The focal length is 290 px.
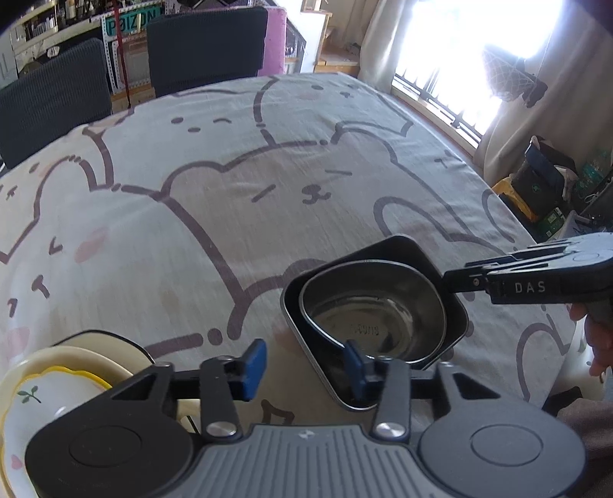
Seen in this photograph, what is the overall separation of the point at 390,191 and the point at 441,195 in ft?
0.302

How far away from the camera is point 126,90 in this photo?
4.279 feet

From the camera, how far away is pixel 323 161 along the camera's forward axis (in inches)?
14.20

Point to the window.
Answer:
(478, 46)

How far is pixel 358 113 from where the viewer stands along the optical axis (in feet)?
1.488

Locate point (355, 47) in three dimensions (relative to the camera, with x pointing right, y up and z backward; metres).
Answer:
(0.521, 2.404, -2.198)

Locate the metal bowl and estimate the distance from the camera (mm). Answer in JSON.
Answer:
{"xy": [376, 306], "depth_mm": 221}

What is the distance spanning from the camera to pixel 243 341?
0.762 ft

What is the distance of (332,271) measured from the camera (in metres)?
0.205

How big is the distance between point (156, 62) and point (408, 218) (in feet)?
2.966

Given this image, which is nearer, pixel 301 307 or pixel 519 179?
pixel 301 307

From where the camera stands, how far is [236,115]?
38.8 cm

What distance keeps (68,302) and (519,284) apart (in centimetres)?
37.7

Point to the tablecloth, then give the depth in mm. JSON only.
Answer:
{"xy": [229, 191], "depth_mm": 309}

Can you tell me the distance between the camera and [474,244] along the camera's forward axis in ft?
1.118

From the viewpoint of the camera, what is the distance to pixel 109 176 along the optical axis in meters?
0.292

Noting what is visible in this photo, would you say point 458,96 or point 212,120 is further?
point 458,96

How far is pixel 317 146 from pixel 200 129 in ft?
0.571

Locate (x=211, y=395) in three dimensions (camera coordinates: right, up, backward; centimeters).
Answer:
(-2.6, -3.2, -7.2)

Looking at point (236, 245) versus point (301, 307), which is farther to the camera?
point (236, 245)
